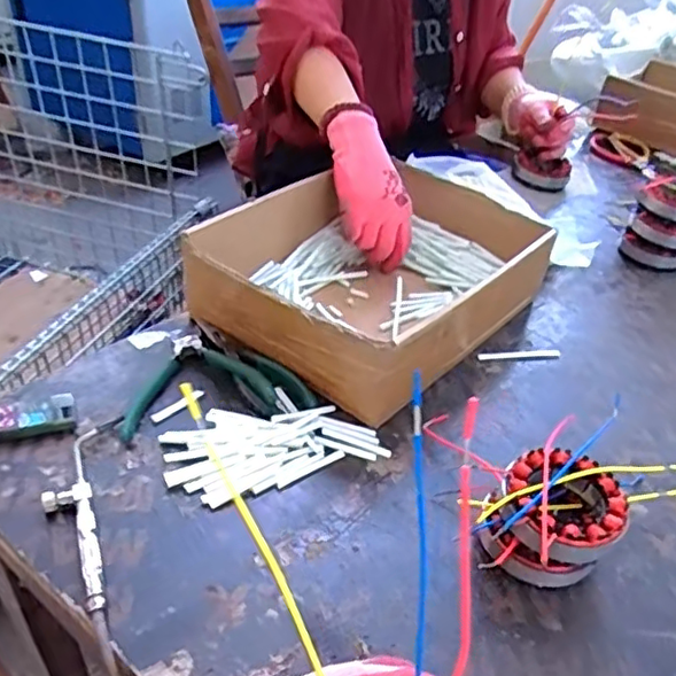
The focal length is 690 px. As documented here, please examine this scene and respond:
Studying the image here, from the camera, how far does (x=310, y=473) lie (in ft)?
1.76

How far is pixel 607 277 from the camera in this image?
0.83m

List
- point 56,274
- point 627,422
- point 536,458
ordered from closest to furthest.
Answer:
point 536,458
point 627,422
point 56,274

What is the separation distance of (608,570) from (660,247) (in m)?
0.50

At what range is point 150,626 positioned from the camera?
0.42m

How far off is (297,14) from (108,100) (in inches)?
24.02

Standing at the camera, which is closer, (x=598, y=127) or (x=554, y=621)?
(x=554, y=621)

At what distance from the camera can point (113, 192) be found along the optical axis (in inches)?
57.44

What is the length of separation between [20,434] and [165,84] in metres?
0.83

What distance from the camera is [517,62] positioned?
3.877ft

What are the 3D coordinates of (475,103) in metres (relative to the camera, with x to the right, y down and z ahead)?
(0.236, -0.393, 1.200)

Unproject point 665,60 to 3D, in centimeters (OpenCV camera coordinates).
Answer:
(62.7, -52.6, 134.0)

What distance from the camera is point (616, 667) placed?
16.43 inches

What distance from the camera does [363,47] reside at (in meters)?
1.03

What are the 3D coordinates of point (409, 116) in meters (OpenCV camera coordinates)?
(0.114, -0.344, 1.116)

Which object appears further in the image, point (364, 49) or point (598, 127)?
point (598, 127)

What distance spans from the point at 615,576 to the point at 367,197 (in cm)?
44.0

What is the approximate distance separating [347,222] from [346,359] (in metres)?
0.20

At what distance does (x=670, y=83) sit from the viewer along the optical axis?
1279 mm

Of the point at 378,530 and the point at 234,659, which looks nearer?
the point at 234,659

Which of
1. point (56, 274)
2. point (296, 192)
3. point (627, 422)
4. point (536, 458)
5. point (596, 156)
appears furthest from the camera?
point (56, 274)

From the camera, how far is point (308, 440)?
1.809 feet

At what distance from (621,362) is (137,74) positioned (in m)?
0.98
